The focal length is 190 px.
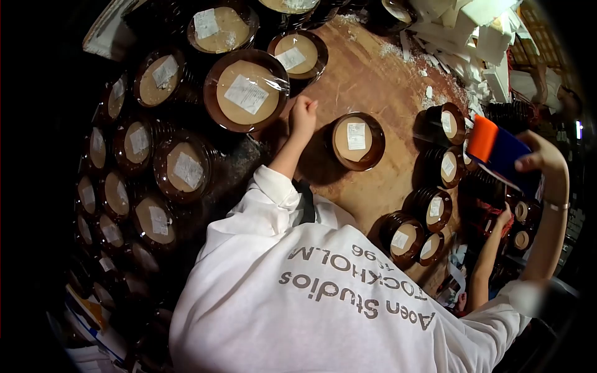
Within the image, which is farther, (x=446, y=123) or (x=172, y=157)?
(x=446, y=123)

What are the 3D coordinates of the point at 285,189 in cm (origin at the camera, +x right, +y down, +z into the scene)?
(-3.8, 0.1, 32.1)

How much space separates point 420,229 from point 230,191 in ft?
2.008

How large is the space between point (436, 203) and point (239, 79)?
691mm

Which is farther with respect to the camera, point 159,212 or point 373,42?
point 373,42

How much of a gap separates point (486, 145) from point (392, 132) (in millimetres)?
446

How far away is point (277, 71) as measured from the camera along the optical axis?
0.277 metres

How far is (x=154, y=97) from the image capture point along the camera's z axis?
275mm

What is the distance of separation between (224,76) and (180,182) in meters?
0.229

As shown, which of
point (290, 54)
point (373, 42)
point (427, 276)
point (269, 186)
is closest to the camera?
point (269, 186)

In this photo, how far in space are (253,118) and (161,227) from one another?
33.4 centimetres

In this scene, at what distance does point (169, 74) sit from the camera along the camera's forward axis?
0.277m

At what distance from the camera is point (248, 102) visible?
0.311 m

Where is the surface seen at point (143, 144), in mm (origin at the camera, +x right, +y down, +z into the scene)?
(-369, -98, 302)

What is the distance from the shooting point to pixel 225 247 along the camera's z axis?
194 mm

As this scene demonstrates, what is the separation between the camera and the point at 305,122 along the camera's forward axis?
0.384 metres

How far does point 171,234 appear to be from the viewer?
0.353 metres

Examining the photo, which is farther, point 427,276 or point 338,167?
point 427,276

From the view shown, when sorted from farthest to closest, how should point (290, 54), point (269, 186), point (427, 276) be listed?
point (427, 276)
point (290, 54)
point (269, 186)

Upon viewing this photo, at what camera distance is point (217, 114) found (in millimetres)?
282

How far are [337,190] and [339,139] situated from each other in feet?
0.597

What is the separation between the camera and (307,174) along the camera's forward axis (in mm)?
564

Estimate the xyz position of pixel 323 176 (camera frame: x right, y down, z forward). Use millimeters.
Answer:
(48, -36, 576)
